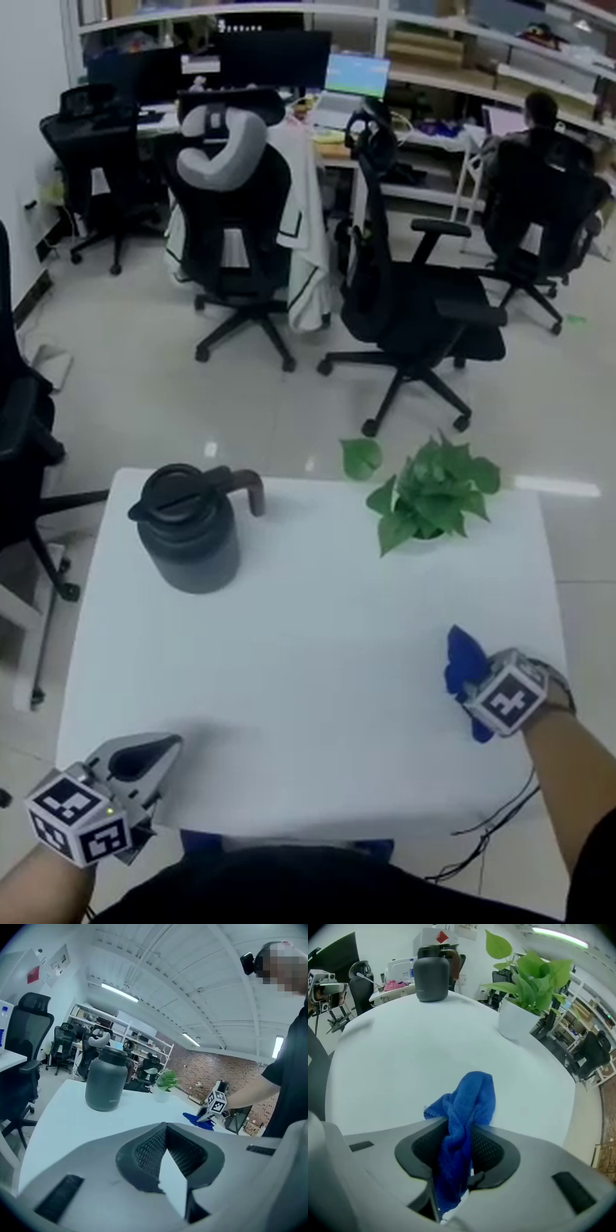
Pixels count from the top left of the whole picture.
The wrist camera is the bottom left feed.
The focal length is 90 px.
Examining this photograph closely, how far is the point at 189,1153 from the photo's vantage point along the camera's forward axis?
64 millimetres

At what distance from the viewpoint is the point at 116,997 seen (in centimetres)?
256.7

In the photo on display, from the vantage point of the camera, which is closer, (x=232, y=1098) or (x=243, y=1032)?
(x=232, y=1098)

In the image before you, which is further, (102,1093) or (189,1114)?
(189,1114)

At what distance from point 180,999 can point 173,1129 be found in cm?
320.6

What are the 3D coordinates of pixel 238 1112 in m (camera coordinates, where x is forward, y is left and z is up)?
(2.375, -3.037, -1.298)

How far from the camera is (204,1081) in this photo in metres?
3.936

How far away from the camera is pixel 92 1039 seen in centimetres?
106.2

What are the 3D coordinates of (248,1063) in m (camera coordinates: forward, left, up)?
(2.693, -4.068, 0.613)

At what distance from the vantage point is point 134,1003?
2747 millimetres

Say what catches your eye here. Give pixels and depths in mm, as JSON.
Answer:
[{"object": "cloth", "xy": [192, 1118], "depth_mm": 442}]

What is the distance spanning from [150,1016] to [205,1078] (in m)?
3.793

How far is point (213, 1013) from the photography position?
2.057 m

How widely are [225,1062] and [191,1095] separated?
7.504 feet

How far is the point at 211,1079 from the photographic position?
3.722m

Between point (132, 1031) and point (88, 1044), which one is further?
point (132, 1031)

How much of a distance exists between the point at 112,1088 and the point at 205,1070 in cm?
456.1

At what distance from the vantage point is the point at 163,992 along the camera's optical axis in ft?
6.738
